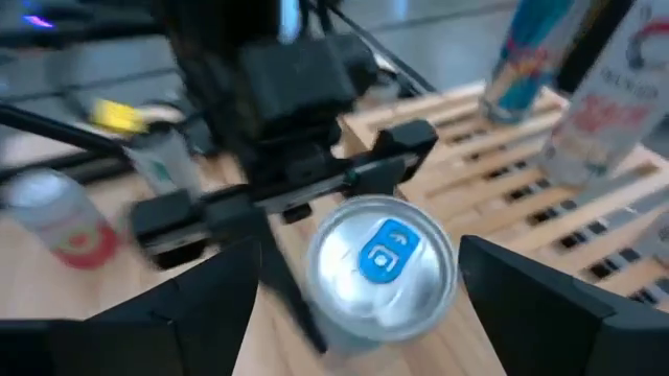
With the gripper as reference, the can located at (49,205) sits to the left.
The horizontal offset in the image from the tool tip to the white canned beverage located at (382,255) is 6 millimetres right.
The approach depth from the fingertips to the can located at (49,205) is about 231 millimetres.
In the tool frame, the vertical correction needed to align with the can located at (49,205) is 84 millimetres down.
